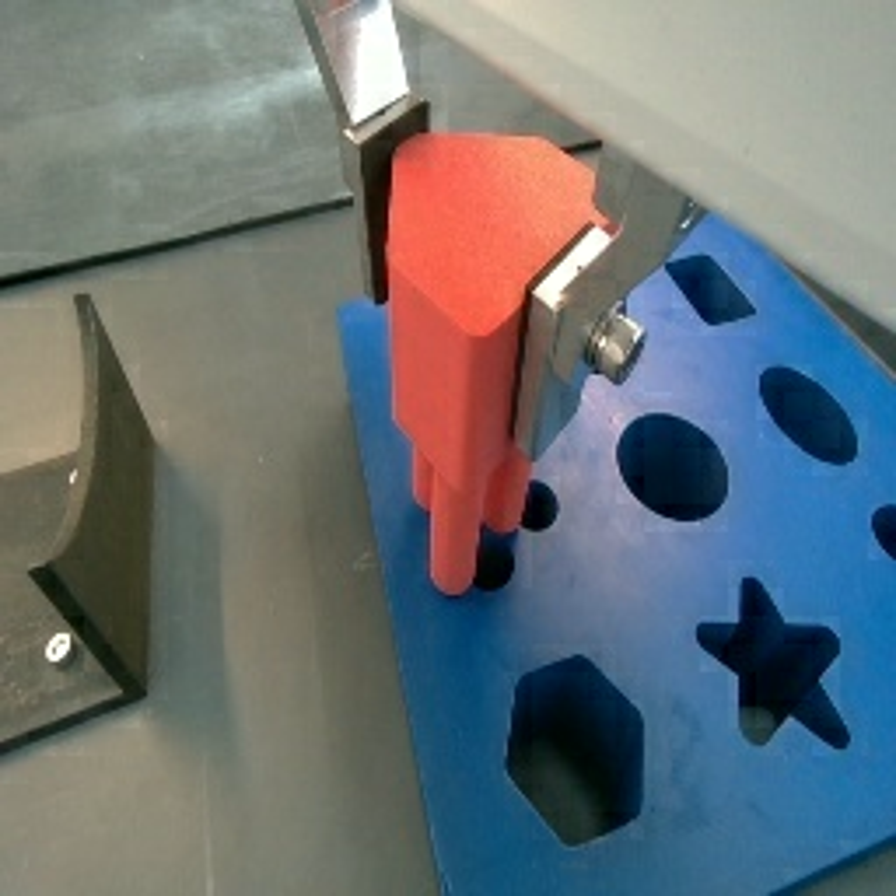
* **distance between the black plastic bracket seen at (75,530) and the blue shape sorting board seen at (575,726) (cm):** 19
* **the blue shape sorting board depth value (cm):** 20
